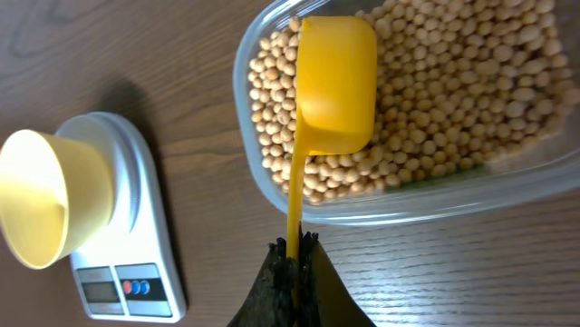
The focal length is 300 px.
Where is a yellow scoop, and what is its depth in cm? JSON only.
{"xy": [337, 46], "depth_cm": 11.9}
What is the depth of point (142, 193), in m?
0.274
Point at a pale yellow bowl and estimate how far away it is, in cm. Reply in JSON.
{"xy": [41, 177], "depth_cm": 29.2}
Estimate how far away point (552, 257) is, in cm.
16.0
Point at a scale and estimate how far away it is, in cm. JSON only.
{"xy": [121, 263], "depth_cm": 29.6}
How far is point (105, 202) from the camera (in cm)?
25.9
